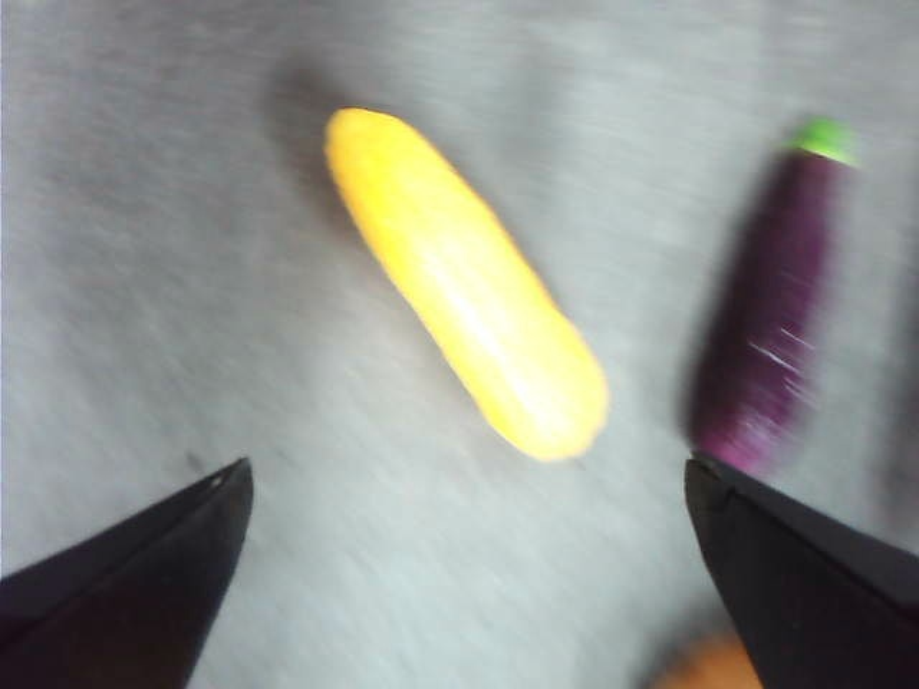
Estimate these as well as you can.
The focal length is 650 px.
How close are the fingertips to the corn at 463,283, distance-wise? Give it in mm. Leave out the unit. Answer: 90
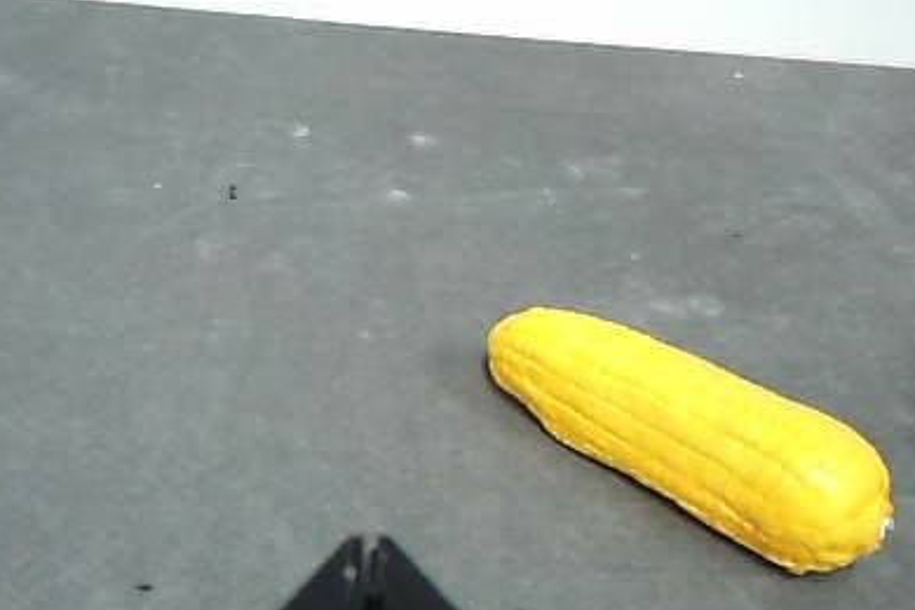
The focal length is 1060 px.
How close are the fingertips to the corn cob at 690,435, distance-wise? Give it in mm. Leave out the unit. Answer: 200
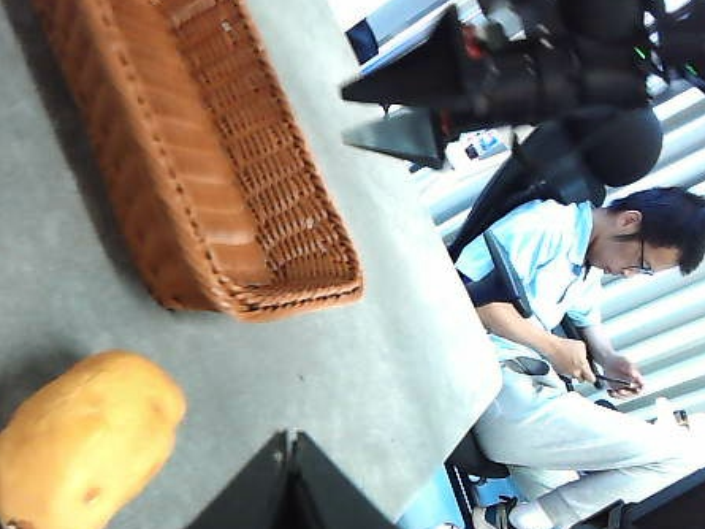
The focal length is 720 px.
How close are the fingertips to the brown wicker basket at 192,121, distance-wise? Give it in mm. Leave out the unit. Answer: 426
